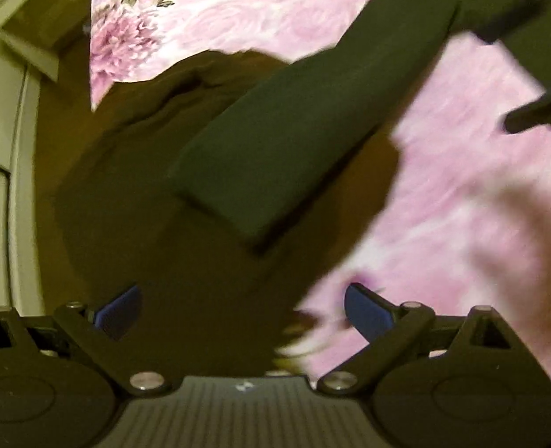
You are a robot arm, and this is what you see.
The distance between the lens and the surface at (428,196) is 0.275 meters.
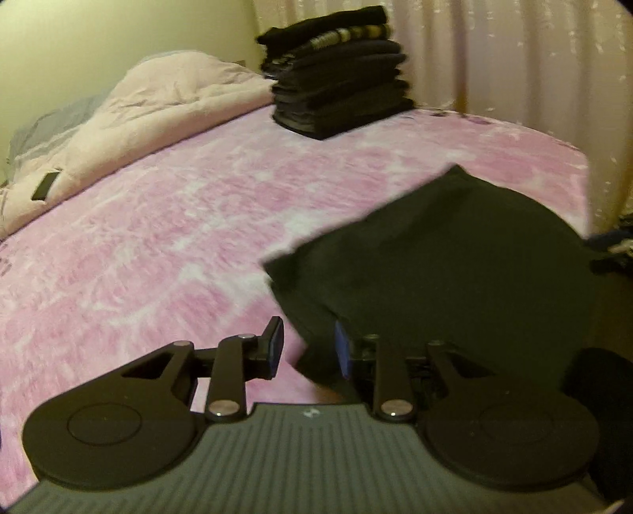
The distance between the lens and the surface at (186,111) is 0.780 meters.
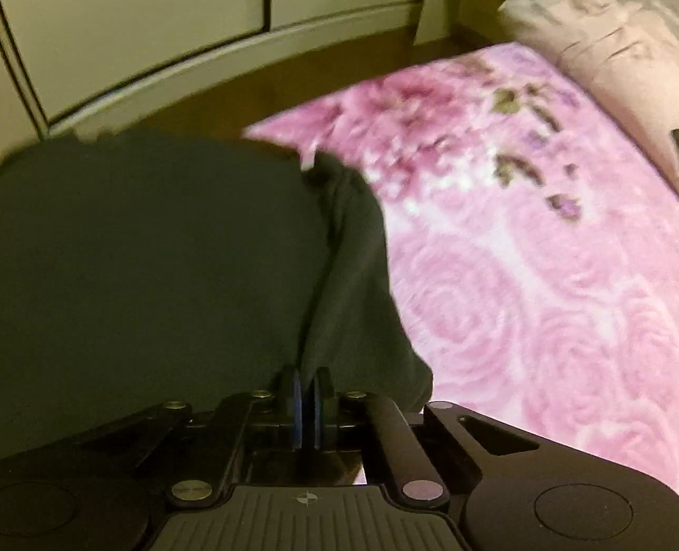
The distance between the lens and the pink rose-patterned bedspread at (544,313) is 0.246 meters.
